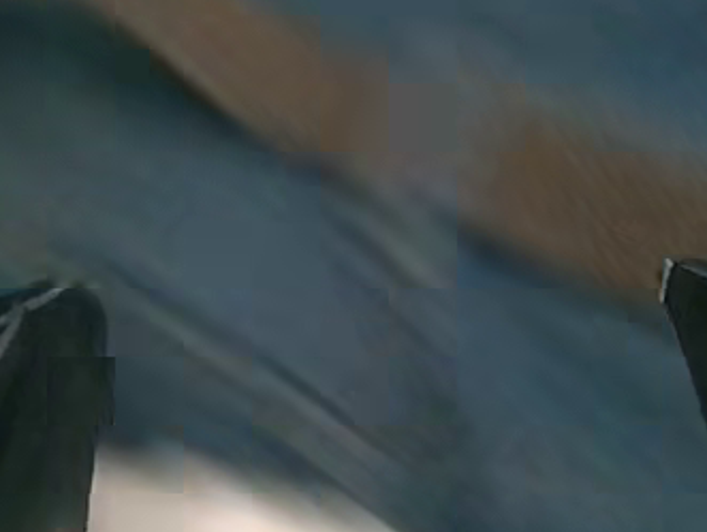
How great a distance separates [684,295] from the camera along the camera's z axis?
0.10m

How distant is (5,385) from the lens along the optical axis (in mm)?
67

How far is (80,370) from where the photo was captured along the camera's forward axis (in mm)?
87

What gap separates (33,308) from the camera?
0.08 metres

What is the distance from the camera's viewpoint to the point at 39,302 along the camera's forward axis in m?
0.08

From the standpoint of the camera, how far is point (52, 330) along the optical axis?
3.10 inches

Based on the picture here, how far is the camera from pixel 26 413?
70 mm
